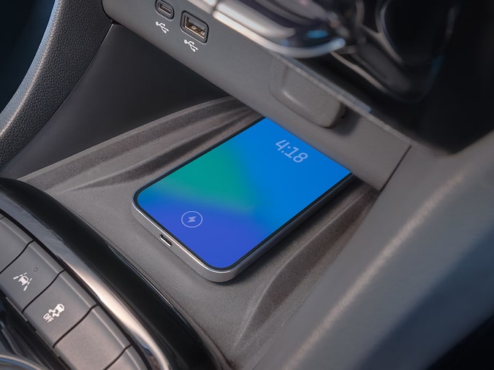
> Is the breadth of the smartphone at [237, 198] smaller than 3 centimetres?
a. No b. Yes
a.
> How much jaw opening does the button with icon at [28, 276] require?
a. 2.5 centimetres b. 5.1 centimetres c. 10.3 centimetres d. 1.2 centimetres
a.
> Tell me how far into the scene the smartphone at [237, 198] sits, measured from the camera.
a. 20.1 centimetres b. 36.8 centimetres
b.
